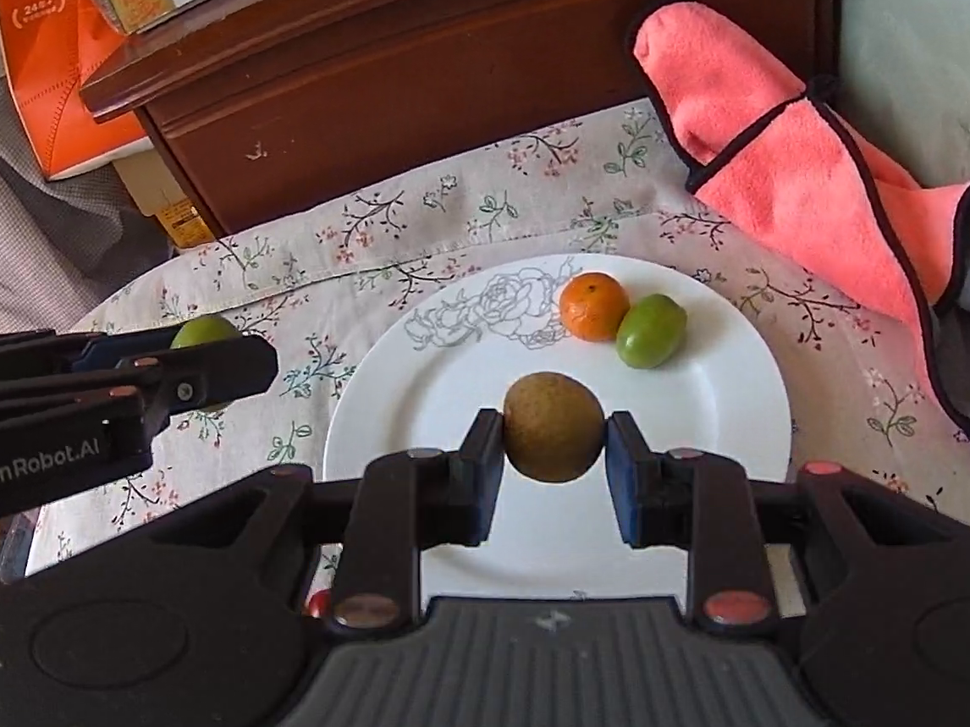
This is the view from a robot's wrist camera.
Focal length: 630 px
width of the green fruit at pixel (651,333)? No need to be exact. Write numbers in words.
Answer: thirty-five millimetres
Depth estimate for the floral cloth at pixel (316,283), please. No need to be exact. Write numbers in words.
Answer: three hundred ninety-one millimetres
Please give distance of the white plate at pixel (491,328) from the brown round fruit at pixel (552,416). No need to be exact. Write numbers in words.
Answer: one hundred eighty-five millimetres
